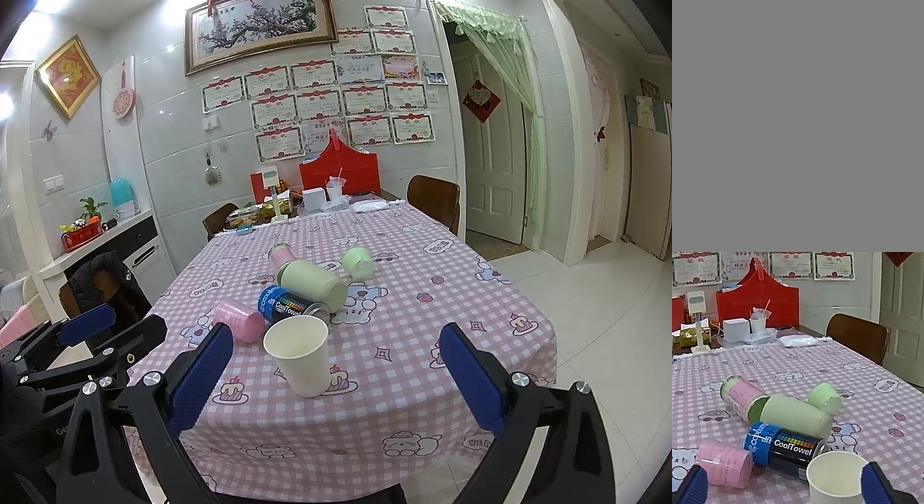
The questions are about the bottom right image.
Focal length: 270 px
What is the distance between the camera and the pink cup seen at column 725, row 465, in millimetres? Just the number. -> 347
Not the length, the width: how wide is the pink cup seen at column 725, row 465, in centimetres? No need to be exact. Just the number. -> 8
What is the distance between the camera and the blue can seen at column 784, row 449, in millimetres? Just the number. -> 368
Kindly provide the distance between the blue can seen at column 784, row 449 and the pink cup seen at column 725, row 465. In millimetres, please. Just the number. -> 83
